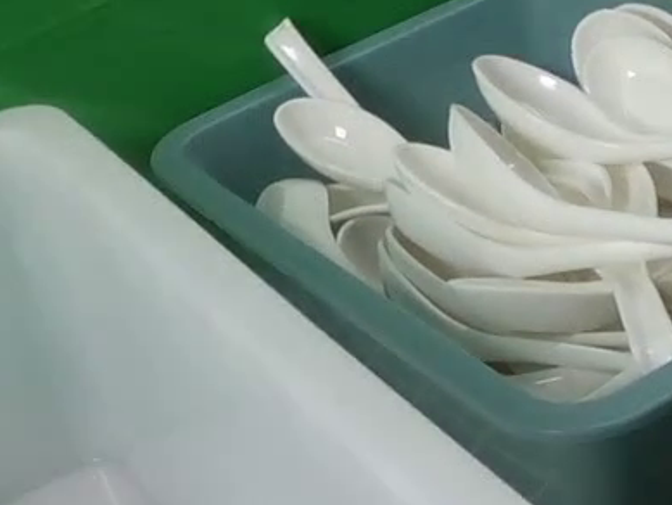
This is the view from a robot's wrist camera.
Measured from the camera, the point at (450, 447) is 0.36 meters away.
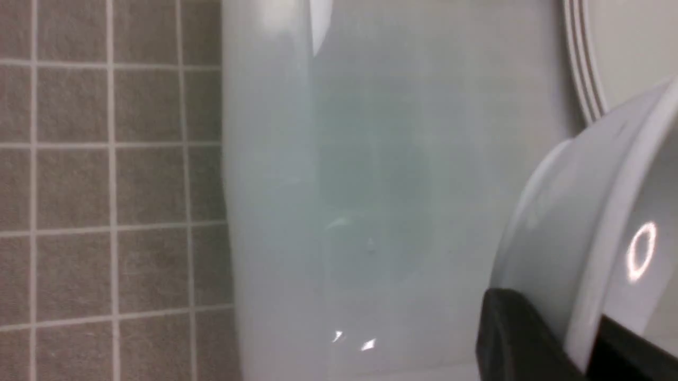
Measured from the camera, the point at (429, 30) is 0.33 meters away.
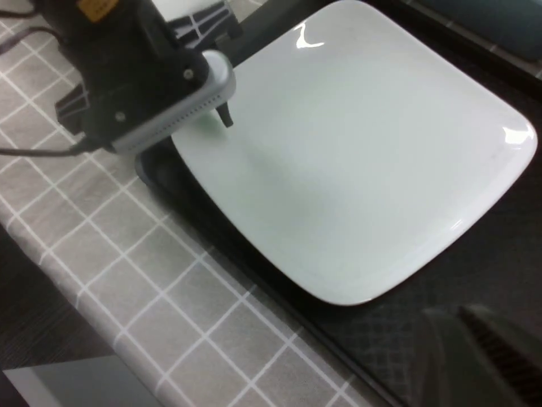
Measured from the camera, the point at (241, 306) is 0.39 meters away.
